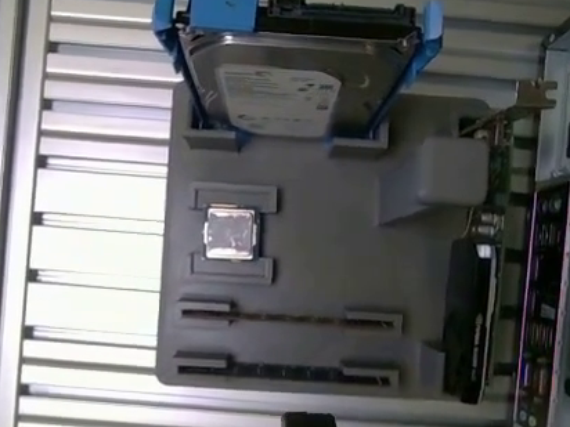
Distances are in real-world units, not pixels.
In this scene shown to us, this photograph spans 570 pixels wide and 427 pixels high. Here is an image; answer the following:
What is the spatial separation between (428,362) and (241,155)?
184mm

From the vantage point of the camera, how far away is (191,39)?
9.29 inches

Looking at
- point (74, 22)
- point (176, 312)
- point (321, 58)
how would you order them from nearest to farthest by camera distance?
point (321, 58) → point (176, 312) → point (74, 22)

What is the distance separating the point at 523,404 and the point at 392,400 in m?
0.083

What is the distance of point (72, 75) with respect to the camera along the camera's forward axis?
1.252 ft

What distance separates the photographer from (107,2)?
0.387m

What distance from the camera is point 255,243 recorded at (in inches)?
14.04

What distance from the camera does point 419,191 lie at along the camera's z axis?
0.785ft

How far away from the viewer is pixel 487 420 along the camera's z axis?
0.368 meters

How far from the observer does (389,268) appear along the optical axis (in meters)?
0.368

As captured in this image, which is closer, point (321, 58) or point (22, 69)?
point (321, 58)

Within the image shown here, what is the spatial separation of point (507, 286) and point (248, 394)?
0.637 feet

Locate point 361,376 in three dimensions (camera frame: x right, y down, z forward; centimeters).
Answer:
(5.0, 10.6, 34.8)

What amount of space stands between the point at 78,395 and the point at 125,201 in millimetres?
138

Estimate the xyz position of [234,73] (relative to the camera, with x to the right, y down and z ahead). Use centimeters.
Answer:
(-2.4, -6.5, 26.3)

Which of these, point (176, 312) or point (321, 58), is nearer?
point (321, 58)

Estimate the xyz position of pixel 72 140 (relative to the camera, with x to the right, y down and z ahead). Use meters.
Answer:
(-0.146, -0.050, 0.377)

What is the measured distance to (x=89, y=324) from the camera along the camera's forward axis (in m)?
0.365

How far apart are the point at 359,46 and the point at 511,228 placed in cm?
21.2

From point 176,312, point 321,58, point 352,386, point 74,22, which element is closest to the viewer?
point 321,58

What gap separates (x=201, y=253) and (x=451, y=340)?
0.166 meters

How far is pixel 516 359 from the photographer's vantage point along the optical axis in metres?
0.369

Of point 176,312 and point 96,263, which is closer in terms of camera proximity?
point 176,312
